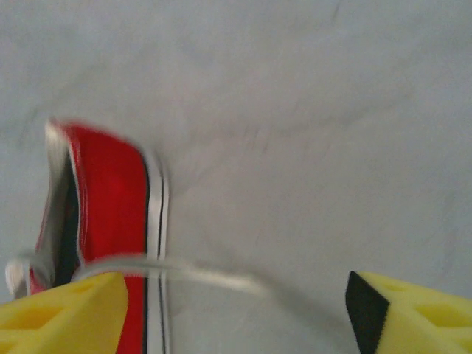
(1) gripper to the dark insole: go left or go right? Tell me briefly.
Solution: Should be left.
(2) How far is it from the fingertips to the shoe in cm? Round it. Answer in a sentence.
Solution: The shoe is 12 cm away.
(3) Compute the depth of the dark insole in camera coordinates. Answer in cm. Round it. Tell me briefly.
Solution: Close to 16 cm.
